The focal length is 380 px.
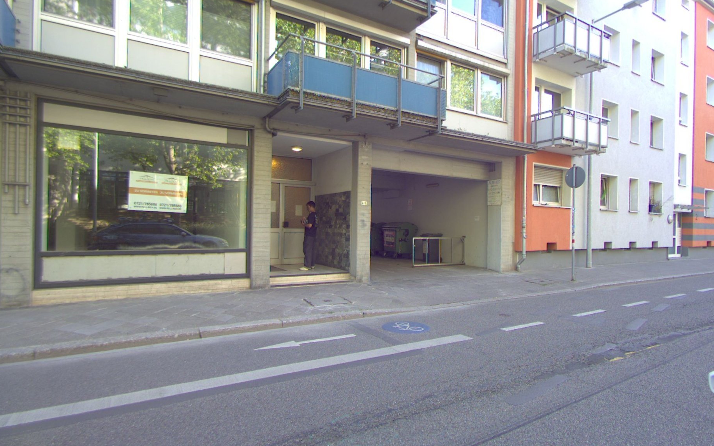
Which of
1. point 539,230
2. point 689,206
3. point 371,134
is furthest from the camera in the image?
point 689,206

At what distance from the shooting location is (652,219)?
16.9m

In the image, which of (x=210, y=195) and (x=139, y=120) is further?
(x=210, y=195)

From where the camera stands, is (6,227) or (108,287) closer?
(6,227)

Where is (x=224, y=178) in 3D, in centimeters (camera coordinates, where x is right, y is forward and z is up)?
(-345, 995, 111)

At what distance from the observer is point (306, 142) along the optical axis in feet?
32.1

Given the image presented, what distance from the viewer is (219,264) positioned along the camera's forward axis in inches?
313

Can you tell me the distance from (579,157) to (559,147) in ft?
6.29

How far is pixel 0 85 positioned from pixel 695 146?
1029 inches

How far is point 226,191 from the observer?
9708 mm

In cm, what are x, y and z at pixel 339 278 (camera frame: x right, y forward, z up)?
(-43, 924, -128)

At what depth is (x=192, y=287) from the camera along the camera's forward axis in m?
7.63

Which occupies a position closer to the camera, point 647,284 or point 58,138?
point 58,138

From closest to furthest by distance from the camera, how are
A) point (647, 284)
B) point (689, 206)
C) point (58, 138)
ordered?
point (58, 138) < point (647, 284) < point (689, 206)

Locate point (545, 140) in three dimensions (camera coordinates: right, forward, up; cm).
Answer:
(588, 1199, 247)

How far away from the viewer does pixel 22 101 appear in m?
6.20

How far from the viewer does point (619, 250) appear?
15872 millimetres

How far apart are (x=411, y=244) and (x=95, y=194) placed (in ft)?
47.8

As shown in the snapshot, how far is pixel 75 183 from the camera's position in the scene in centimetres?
1106

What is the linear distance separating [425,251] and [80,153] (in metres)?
10.8

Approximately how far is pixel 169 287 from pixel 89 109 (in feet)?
11.0

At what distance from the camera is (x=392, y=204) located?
17322 millimetres

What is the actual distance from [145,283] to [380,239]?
10765mm
